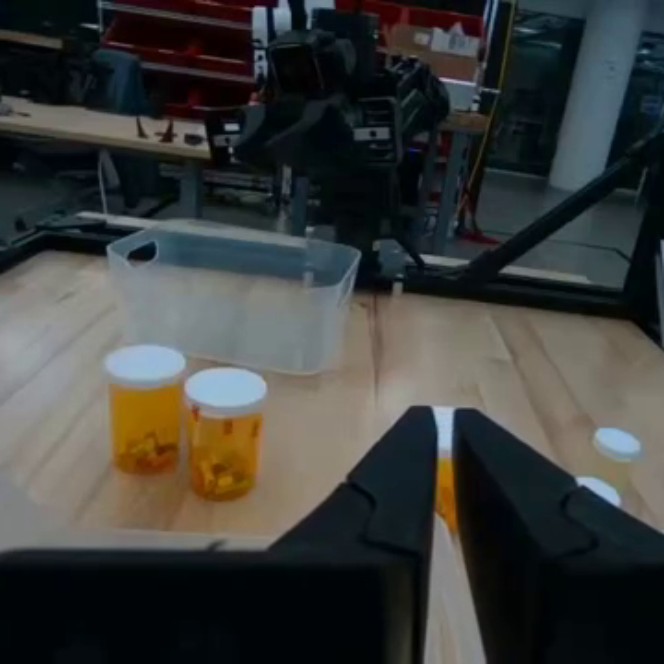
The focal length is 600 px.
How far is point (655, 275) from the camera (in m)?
0.757
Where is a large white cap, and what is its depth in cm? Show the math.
Location: (618, 443)
Endpoints: (595, 433), (641, 456)
Span in pixels = √((641 - 595)² + (456 - 433)²) = 51 px
Real span ≈ 2.9 cm
Depth = focal length · real span / span in pixels = 600 · 2.9 / 51 = 34.1 cm
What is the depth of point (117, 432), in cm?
36.1
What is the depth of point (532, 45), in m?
4.650
